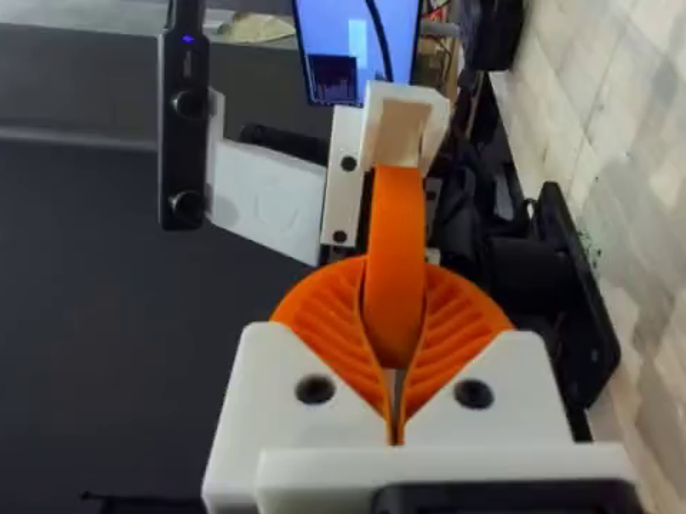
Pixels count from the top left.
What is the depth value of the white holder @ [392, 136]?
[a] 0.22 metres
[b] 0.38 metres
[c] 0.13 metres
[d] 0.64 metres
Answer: [a]
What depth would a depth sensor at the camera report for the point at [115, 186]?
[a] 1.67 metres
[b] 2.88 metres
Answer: [b]
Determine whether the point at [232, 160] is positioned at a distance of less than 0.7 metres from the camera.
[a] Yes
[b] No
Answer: [a]
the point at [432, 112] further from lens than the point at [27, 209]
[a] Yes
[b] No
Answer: [b]
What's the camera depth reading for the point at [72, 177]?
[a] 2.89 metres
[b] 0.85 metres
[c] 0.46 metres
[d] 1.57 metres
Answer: [a]
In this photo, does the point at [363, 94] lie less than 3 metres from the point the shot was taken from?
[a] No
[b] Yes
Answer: [b]
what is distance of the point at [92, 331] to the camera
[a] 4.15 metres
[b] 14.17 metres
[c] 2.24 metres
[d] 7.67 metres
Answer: [c]
